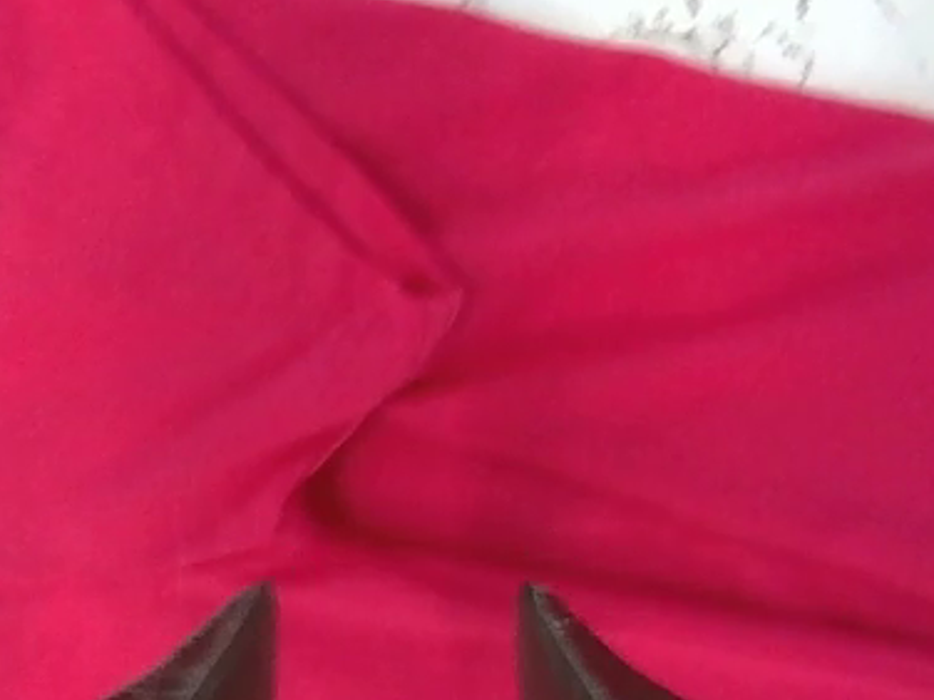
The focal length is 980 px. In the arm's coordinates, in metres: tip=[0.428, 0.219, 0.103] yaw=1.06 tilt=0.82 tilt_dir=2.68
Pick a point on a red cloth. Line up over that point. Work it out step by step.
Red cloth: at (88, 279)
Going straight down, the gripper lands at: (413, 551)
Offset right in the image ≈ -0.075 m
Offset up in the image ≈ 0.064 m
Image right, in the arm's axes = (cos(yaw), sin(yaw)) = (cos(1.06), sin(1.06)) = (0.489, 0.872)
Image up, in the arm's axes = (-sin(yaw), cos(yaw)) = (-0.872, 0.489)
Move = offset right * image right + offset up * image up = -0.075 * (0.489, 0.872) + 0.064 * (-0.872, 0.489) = (-0.092, -0.034) m
Target = tip + move = (0.428, 0.219) + (-0.092, -0.034) = (0.336, 0.185) m
Distance to move = sqrt((-0.092)^2 + (-0.034)^2) = 0.098 m
Lined up already (within 0.02 m)? 0.098 >= 0.02, so no
